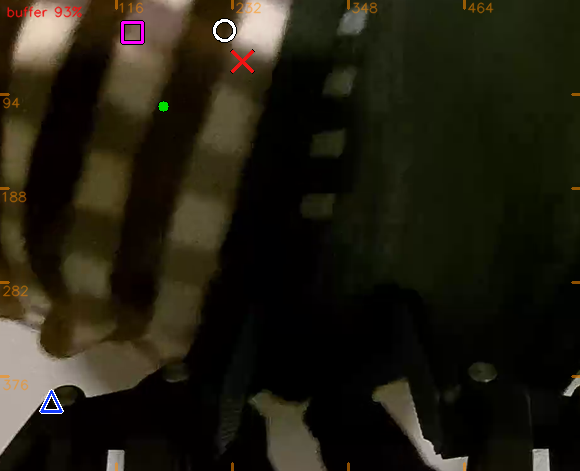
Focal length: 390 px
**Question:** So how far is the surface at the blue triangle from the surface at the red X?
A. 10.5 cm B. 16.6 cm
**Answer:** A. 10.5 cm

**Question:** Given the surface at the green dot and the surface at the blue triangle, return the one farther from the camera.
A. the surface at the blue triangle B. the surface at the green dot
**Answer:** B. the surface at the green dot

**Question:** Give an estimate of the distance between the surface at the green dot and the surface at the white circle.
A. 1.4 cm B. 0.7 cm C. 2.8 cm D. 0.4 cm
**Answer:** C. 2.8 cm

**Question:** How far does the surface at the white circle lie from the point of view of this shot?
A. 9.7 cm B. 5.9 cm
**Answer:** A. 9.7 cm

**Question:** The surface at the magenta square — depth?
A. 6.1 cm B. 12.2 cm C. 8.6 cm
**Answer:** C. 8.6 cm

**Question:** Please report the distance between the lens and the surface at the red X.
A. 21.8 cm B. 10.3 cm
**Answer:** B. 10.3 cm

